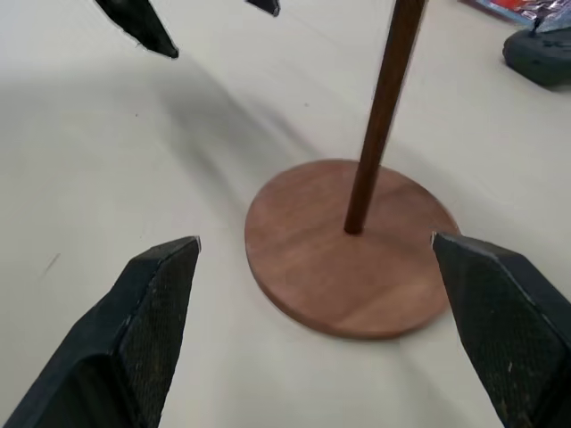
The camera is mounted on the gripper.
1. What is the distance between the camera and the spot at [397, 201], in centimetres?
approx. 25.2 cm
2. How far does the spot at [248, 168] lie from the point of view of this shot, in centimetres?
approx. 28.1 cm
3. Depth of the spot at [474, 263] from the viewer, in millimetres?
approx. 81 mm
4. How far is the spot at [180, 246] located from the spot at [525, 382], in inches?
approx. 3.0 in
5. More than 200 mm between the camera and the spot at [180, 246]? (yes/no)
no
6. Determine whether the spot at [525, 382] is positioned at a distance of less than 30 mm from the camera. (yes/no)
no
